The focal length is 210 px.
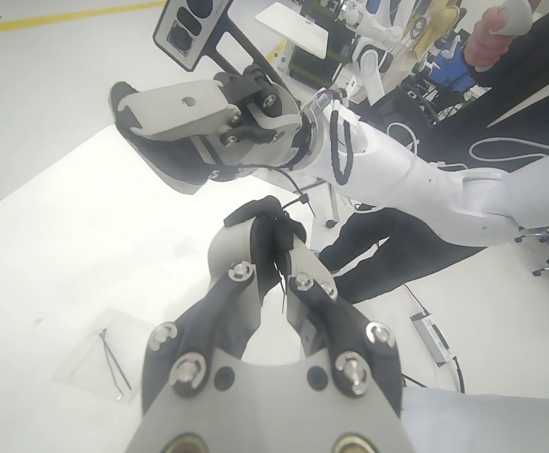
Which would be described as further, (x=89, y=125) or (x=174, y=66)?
(x=174, y=66)

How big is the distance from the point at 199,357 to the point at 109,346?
0.38m

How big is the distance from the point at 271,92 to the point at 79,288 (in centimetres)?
43.2

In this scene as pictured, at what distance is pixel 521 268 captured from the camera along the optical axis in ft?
7.67

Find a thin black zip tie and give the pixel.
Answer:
[304, 198]

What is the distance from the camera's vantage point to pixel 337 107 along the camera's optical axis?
17.7 cm

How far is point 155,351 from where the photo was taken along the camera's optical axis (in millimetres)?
69

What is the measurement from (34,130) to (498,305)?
3537 mm

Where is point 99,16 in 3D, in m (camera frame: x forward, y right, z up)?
(2.014, -1.642, 1.969)

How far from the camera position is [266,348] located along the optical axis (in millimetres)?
405

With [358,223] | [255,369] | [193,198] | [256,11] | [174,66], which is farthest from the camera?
[256,11]

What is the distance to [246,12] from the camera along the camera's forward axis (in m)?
3.76

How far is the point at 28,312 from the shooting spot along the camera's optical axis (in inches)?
12.67

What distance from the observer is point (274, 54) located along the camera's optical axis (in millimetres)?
3111

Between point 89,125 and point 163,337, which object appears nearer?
point 163,337

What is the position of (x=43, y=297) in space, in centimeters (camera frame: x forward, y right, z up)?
(33.7, -35.5, -10.9)

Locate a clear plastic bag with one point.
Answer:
(99, 357)

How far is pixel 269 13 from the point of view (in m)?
1.79

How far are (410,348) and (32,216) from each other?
174.4cm
